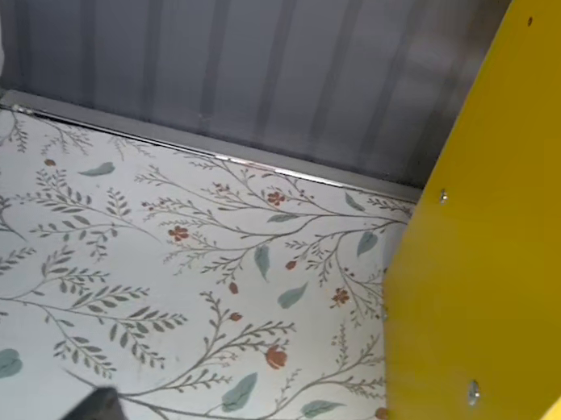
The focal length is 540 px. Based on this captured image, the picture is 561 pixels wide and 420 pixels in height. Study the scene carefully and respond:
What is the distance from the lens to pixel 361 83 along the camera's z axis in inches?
20.41

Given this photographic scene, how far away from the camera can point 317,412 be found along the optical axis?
0.409 meters

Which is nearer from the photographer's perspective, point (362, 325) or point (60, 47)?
point (362, 325)

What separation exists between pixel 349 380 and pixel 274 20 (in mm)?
291

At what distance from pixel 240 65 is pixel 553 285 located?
383mm

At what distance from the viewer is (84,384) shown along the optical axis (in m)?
0.399

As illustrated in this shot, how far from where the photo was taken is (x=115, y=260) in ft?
1.501

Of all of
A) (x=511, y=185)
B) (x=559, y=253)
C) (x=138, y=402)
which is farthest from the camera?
(x=138, y=402)

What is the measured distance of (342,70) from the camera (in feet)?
1.680

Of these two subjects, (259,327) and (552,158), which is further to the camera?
(259,327)

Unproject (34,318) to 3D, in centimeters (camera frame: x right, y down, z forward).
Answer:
(-15.8, 6.2, 42.1)

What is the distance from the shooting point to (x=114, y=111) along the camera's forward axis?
589 millimetres

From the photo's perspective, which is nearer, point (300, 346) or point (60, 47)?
point (300, 346)

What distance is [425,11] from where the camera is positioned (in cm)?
45.5

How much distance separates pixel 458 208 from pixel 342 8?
0.223 m

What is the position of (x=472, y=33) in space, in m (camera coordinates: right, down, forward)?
(0.177, -0.152, 0.461)

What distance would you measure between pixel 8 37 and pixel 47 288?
247 millimetres

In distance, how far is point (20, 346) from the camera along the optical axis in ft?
1.342

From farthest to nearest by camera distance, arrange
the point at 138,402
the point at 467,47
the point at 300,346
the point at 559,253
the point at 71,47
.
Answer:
the point at 71,47, the point at 467,47, the point at 300,346, the point at 138,402, the point at 559,253

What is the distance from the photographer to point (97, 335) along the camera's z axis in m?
0.420

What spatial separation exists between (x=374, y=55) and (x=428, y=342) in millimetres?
258

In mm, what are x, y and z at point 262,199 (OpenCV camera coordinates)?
(-12, -12, 522)

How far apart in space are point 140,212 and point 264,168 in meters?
0.120
